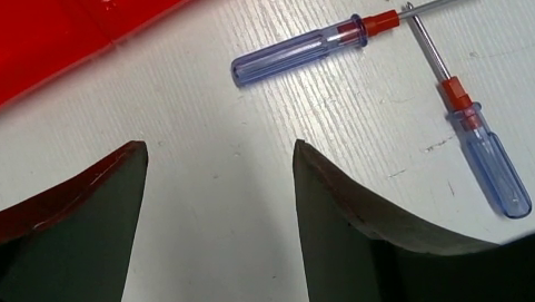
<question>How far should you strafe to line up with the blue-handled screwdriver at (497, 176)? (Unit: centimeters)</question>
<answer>It's 18.3cm right.</answer>
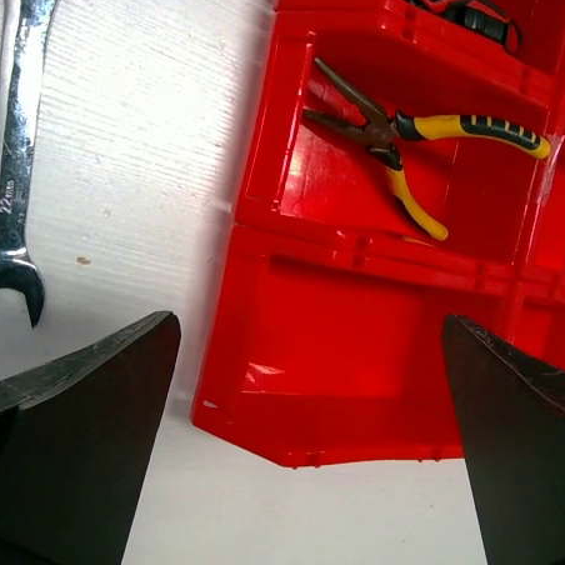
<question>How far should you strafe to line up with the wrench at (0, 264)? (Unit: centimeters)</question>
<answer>It's 16.3cm left.</answer>
